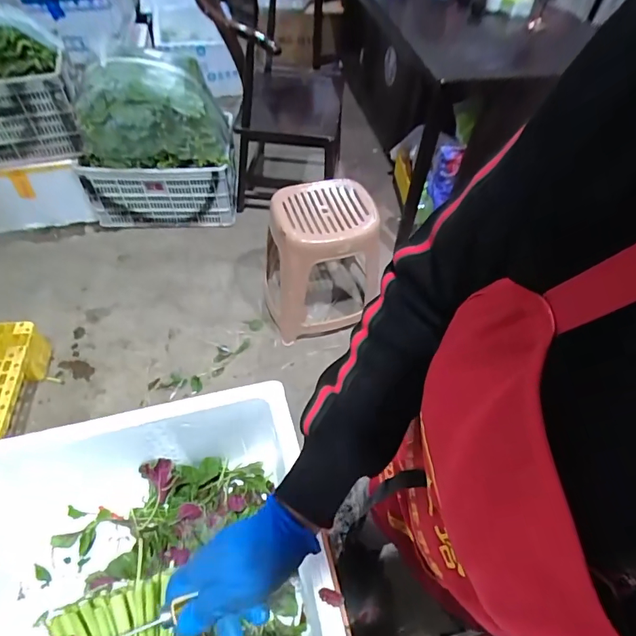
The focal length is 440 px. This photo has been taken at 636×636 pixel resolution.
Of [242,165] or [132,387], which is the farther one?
[242,165]

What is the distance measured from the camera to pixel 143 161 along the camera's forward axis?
170.5 cm

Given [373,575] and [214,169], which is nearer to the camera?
[373,575]

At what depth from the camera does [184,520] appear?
2.903 feet

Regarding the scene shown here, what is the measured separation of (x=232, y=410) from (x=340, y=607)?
36.1 cm

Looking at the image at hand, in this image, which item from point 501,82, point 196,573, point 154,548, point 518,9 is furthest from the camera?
point 518,9

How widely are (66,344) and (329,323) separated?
38.29 inches

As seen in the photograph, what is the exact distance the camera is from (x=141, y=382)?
1.56 meters

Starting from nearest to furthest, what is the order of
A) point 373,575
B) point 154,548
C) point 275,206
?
point 154,548 → point 373,575 → point 275,206

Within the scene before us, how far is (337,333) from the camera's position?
1.68m

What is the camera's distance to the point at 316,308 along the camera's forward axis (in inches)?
70.61

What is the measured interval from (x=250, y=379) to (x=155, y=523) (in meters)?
0.68

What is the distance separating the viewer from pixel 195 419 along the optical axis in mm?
802

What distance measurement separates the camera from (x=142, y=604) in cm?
37.6

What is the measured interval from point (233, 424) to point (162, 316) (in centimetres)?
93.9

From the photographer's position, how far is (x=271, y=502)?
34.2cm

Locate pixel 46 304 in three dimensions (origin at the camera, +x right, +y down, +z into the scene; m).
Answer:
(-1.016, -0.049, 1.636)

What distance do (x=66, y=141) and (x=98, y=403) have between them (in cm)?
100.2

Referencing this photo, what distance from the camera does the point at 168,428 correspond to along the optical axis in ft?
2.64

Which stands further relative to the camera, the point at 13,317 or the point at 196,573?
the point at 13,317

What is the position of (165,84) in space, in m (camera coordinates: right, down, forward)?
(-0.548, -0.837, 1.567)

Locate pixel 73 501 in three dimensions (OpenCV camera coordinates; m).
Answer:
(-0.508, 0.381, 0.909)

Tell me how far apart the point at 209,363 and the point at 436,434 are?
1.45m
